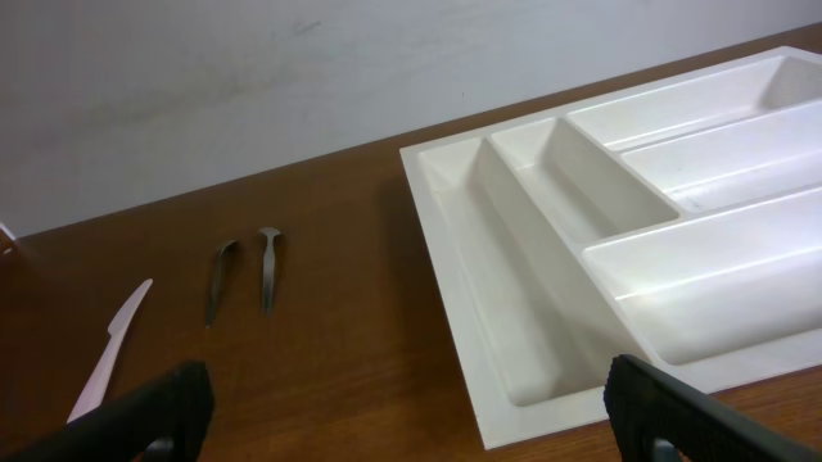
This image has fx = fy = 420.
Q: To line up the gripper with the thin metal utensil at pixel [270, 231], which way, right or left, should the thin metal utensil at pixel [270, 231] be moved in the camera's view?
(A) left
(B) right
A: (B)
Q: For someone standing behind the camera and facing the same way, is the pale pink knife at pixel [90, 399] to their left or right of the thin metal utensil at pixel [270, 231]?
(A) left
(B) right
A: (A)
Q: Treating the picture as a map oriented with south at the top, which is further south: the pale pink knife at pixel [90, 399] or the thin metal utensil at pixel [270, 231]?
(A) the pale pink knife
(B) the thin metal utensil
A: (B)
Q: If the photo were flipped vertically, which side would the pale pink knife at pixel [90, 399] be on, left or right?
(A) right
(B) left
A: (B)
